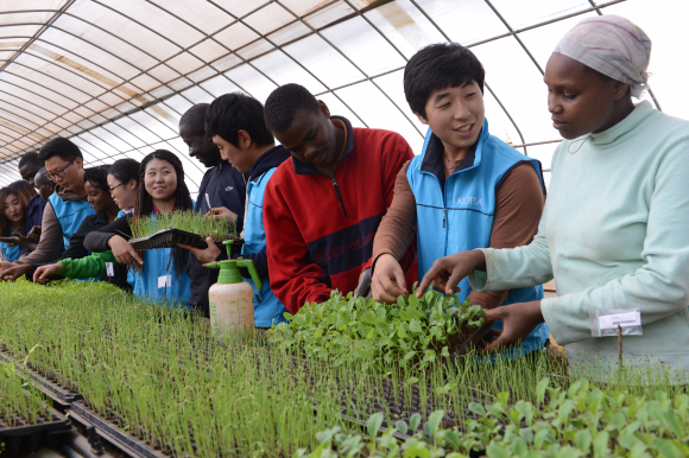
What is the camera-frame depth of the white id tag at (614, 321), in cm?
120.7
